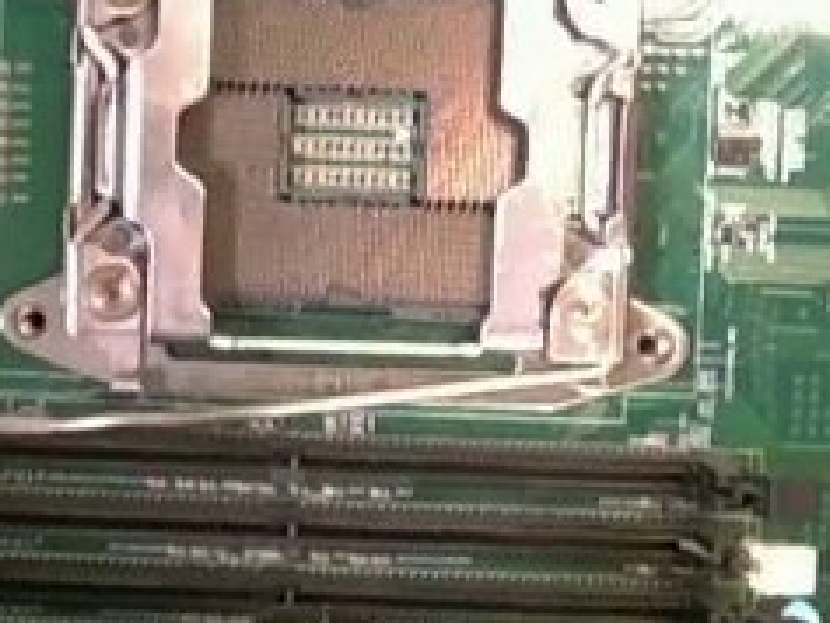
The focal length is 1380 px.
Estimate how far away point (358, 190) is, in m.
0.205
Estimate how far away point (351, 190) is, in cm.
20.5
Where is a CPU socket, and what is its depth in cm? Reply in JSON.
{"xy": [351, 124], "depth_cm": 20.6}
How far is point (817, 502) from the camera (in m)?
0.194
